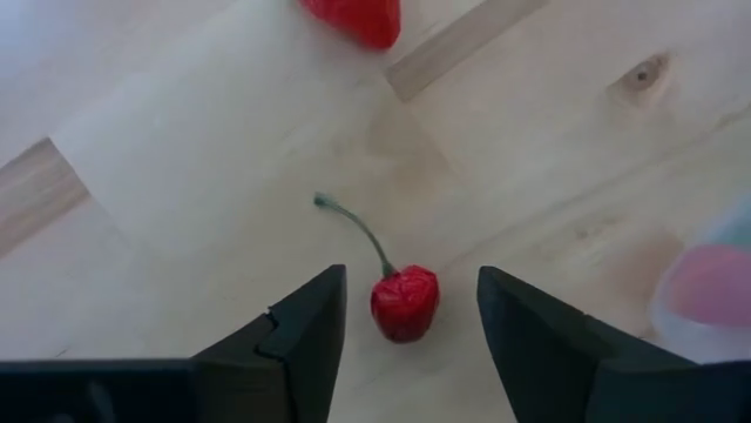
The range from the camera to the thin green stem is 12.0 cm.
Horizontally, the thin green stem is offset from the gripper to the left.
